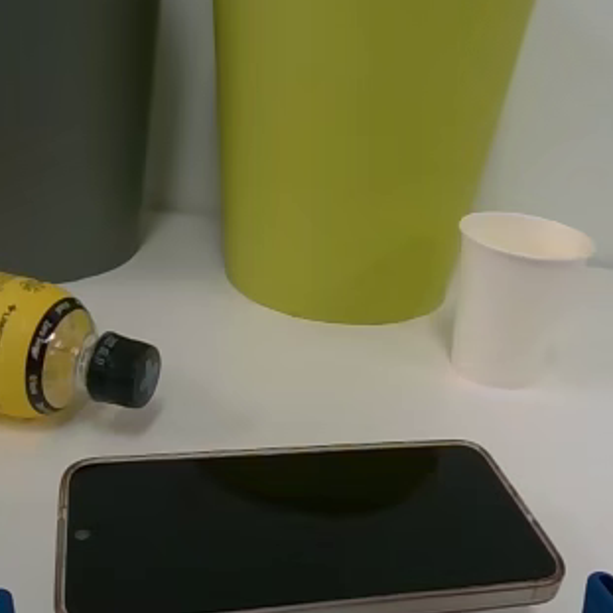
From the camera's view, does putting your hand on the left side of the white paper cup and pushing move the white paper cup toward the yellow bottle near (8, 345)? No.
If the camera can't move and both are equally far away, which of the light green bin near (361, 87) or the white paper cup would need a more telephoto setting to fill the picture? The white paper cup.
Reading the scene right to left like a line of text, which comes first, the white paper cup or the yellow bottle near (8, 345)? The white paper cup.
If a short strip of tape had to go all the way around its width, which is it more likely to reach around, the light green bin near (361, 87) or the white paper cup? The white paper cup.
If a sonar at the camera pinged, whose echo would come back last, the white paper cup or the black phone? The white paper cup.
